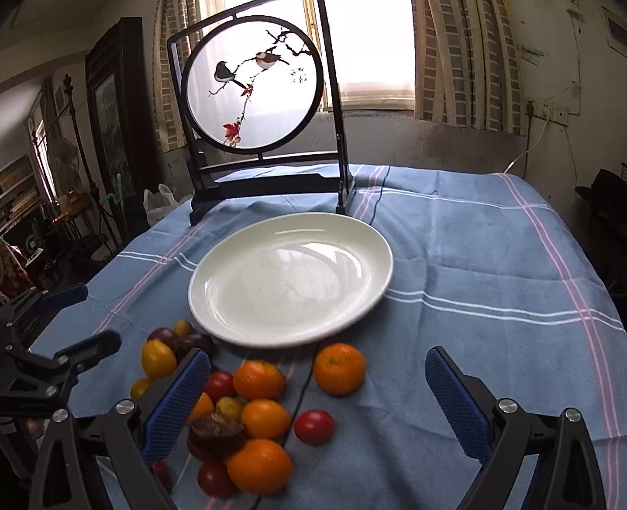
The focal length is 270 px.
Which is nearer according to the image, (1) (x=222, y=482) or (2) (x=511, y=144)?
(1) (x=222, y=482)

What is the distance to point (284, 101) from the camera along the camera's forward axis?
0.448m

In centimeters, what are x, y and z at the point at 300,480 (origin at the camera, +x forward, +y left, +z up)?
(14.5, 1.1, -16.4)

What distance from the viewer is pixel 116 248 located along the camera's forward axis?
6.201 feet

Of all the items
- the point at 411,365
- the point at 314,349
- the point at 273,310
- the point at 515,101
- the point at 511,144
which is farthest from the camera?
the point at 511,144

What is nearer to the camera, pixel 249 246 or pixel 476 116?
pixel 249 246

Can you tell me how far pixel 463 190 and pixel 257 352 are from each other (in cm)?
53.3

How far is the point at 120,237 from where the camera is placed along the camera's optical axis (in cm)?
174.0

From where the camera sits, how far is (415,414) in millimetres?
178

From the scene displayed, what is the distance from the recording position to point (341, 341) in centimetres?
25.6

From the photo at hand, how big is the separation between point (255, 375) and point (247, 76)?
0.505 meters

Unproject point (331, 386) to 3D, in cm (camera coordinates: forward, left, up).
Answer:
(19.6, -1.4, -10.5)

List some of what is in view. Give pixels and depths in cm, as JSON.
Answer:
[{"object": "blue striped cloth", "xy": [492, 282], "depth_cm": 28.7}, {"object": "black-framed round bird screen", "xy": [250, 81], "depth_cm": 43.2}]

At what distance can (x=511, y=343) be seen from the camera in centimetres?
20.8

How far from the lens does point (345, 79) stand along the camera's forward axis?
1004 millimetres

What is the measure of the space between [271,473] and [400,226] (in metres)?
0.391

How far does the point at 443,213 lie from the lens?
17.52 inches

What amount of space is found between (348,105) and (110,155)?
1562mm
